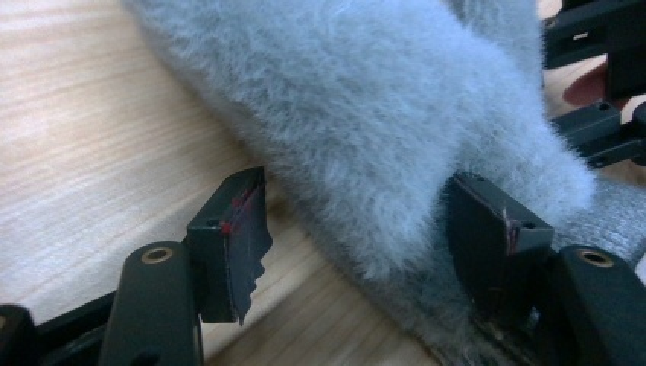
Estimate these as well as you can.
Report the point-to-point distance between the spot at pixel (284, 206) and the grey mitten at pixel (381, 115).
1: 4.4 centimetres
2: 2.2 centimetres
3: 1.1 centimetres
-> 1: 4.4 centimetres
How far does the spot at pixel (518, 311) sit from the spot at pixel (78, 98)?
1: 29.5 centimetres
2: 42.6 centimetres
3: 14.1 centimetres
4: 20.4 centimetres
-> 3: 14.1 centimetres
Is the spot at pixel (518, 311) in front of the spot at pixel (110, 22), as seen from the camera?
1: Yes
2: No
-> 1: Yes
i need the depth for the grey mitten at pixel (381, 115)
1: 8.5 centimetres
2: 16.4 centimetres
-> 1: 8.5 centimetres
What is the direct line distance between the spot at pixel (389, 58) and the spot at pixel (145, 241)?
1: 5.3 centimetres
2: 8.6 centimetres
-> 2: 8.6 centimetres
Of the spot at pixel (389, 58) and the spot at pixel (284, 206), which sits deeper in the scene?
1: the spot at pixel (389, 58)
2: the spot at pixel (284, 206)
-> 2: the spot at pixel (284, 206)
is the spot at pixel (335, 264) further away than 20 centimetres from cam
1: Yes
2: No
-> 2: No
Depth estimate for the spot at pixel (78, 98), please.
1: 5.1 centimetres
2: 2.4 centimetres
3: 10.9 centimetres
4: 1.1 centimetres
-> 3: 10.9 centimetres
